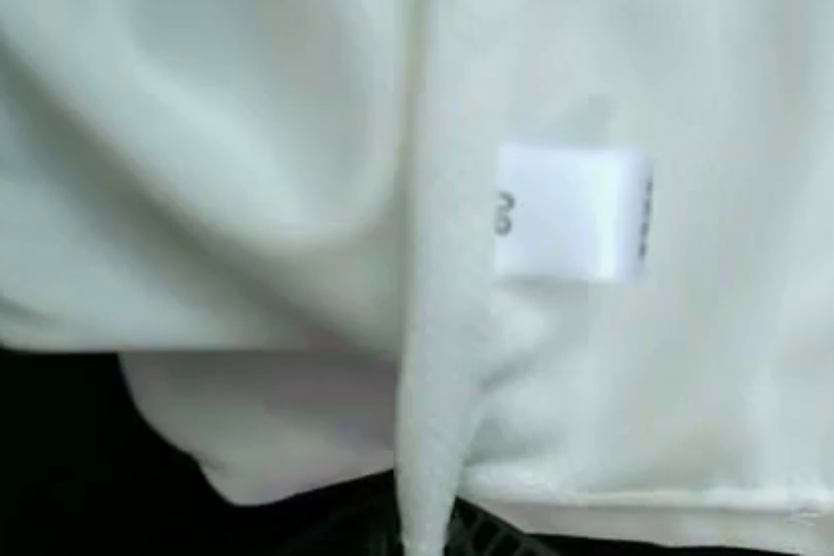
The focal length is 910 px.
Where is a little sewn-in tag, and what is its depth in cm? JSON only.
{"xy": [571, 214], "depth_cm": 15.2}
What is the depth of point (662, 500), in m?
0.168
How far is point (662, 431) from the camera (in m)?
0.164
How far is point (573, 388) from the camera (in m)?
0.161
